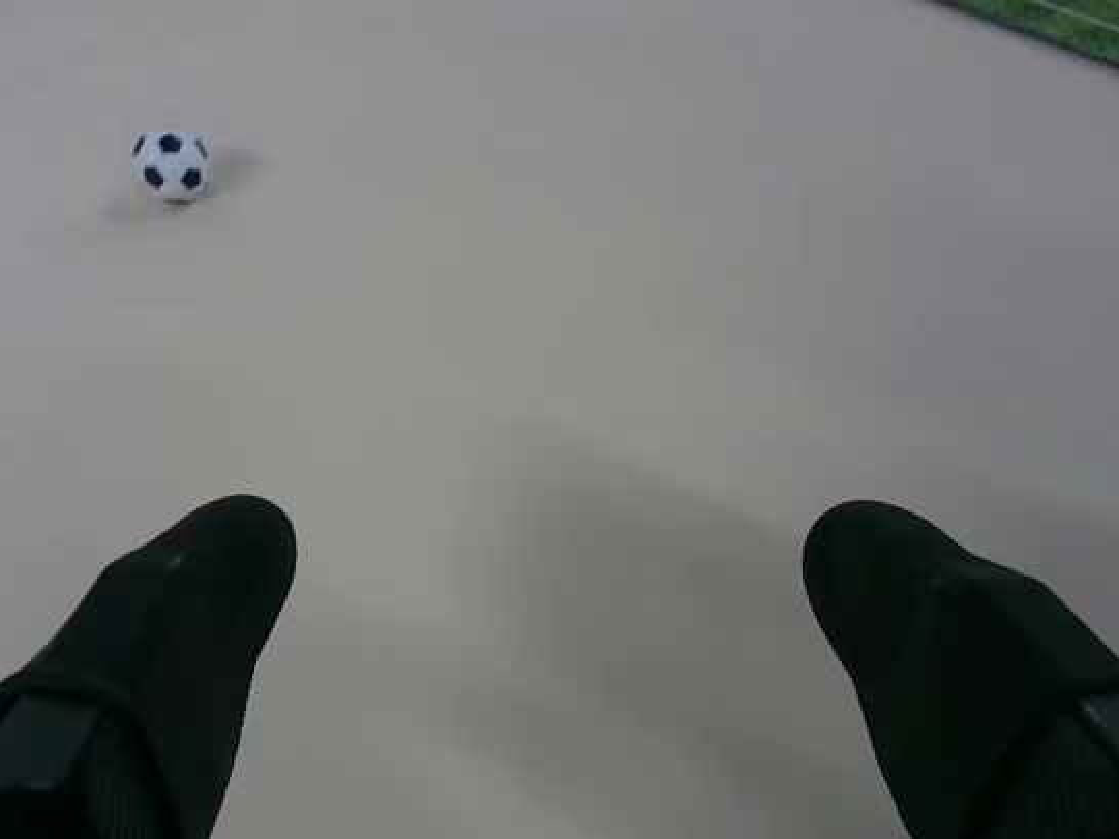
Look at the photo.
### How wide do my fingers need to spread to hold the soccer ball?
That'd be about 1.0 inches.

